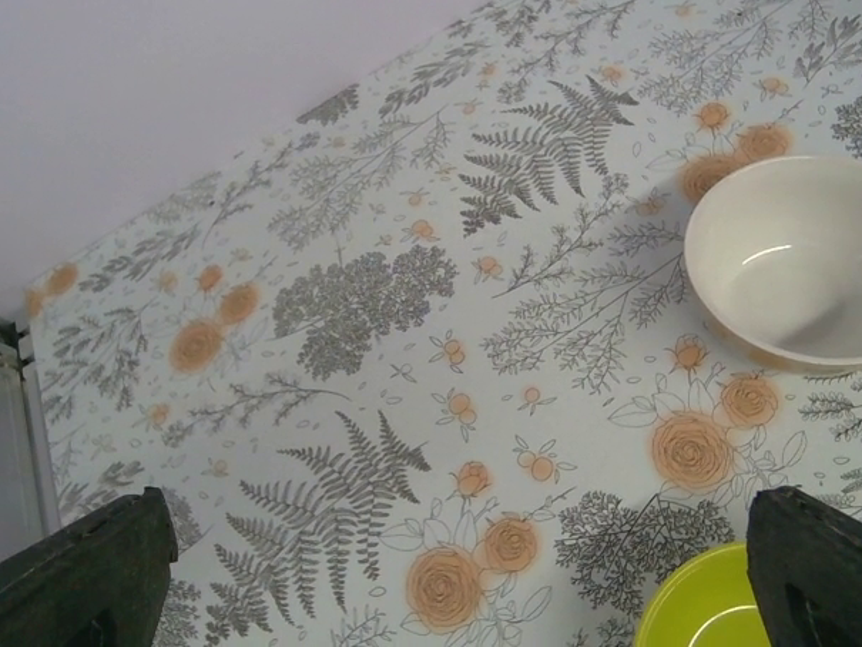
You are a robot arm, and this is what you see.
required TCP move to reach the lime-yellow bowl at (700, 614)	right: 4.2 in, then down: 6.4 in, then forward: 4.5 in
